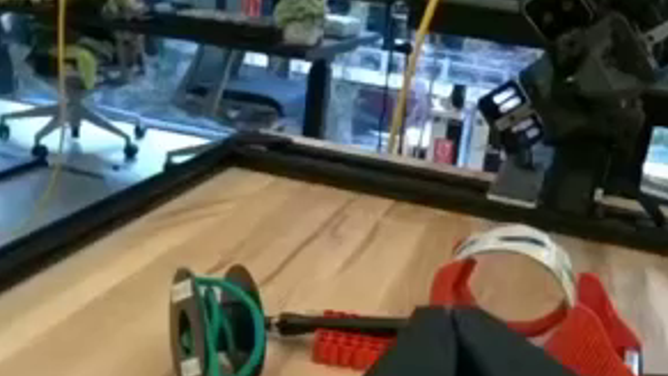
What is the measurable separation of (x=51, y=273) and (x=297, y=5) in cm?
166.9

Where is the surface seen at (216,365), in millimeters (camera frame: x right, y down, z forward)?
(-61, 94, 391)

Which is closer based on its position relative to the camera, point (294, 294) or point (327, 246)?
point (294, 294)

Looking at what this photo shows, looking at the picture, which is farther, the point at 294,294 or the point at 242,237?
the point at 242,237

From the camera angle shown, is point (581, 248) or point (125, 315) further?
point (581, 248)

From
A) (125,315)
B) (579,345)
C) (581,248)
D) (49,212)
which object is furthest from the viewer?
(49,212)

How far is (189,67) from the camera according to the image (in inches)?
134.14

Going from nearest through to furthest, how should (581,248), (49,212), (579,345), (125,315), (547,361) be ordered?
(547,361) < (579,345) < (125,315) < (581,248) < (49,212)

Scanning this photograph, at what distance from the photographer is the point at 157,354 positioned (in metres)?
0.449

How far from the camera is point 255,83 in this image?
128.63 inches

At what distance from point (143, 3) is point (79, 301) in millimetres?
2048

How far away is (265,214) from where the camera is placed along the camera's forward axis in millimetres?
696

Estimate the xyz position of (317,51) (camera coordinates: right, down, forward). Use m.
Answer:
(-0.043, -0.383, 2.123)

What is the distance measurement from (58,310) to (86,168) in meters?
3.047

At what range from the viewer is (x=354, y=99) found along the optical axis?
309.1cm

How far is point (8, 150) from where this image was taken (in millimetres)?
3449

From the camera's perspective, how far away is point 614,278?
0.639 meters

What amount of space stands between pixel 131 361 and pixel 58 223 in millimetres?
182

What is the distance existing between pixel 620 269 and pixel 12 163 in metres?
3.093

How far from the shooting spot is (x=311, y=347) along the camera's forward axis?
47.5cm

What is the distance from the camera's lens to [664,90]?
3.383ft

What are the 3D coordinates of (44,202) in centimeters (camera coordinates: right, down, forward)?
(-113.3, 6.2, 296.6)

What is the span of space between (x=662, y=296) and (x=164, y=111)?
127.22 inches
